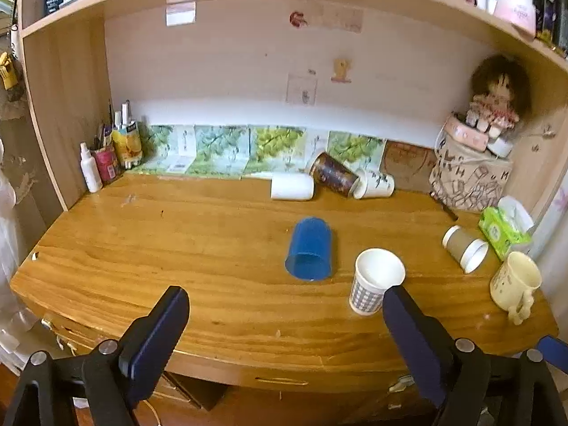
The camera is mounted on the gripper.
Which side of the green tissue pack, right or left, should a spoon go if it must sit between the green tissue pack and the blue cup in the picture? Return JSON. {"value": "left"}
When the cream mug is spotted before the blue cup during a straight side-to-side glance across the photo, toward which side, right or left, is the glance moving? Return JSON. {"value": "left"}
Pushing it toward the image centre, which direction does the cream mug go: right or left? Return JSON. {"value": "left"}
